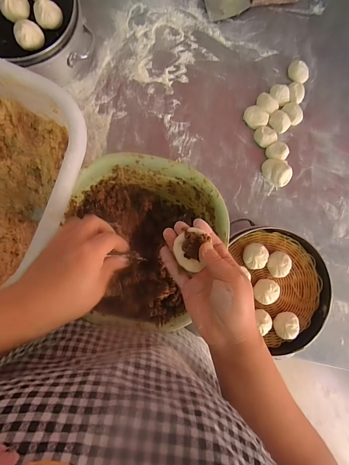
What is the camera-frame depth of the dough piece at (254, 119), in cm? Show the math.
Edge pixels: (245, 109), (266, 125)
Actual size across the view: about 4.7 cm
Size in pixels = sqrt((266 - 245)^2 + (125 - 109)^2) = 26 px
Focal length: about 280 px
Distance = focal length * actual size / size in pixels = 280 * 4.7 / 26 = 50.6 cm
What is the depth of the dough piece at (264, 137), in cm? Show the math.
Edge pixels: (255, 142), (274, 130)
Actual size across the view: about 4.0 cm
Size in pixels = sqrt((274 - 255)^2 + (142 - 130)^2) = 22 px
Distance = focal length * actual size / size in pixels = 280 * 4.0 / 22 = 50.9 cm
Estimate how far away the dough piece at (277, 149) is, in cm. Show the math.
Edge pixels: (264, 151), (289, 151)
Actual size across the view: about 4.5 cm
Size in pixels = 289 - 264 = 25 px
Distance = focal length * actual size / size in pixels = 280 * 4.5 / 25 = 50.4 cm
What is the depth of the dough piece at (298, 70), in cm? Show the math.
Edge pixels: (298, 59), (298, 82)
Actual size across the view: about 4.3 cm
Size in pixels = 82 - 59 = 23 px
Distance = focal length * actual size / size in pixels = 280 * 4.3 / 23 = 52.3 cm
